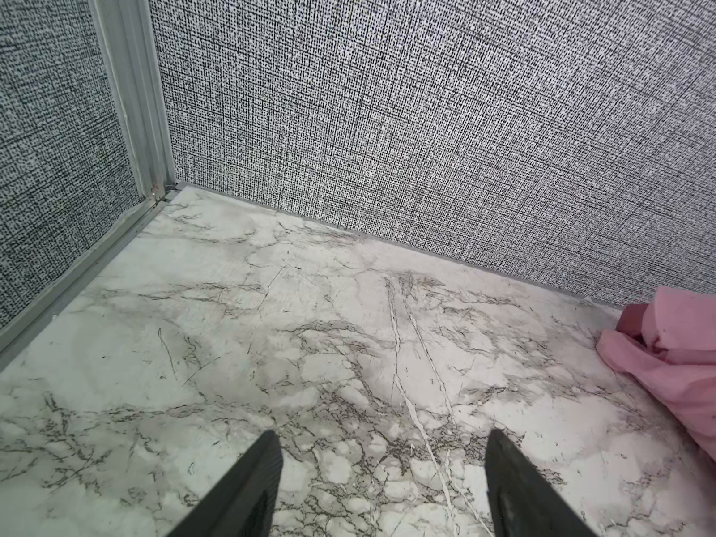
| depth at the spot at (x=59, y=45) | 13.4 in |
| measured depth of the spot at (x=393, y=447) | 11.7 in |
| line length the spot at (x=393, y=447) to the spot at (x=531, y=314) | 13.3 in |
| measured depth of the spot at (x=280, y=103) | 17.6 in |
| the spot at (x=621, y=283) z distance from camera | 22.9 in |
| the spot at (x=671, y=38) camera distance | 13.7 in |
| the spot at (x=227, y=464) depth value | 10.2 in |
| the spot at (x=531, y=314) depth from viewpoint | 19.3 in |
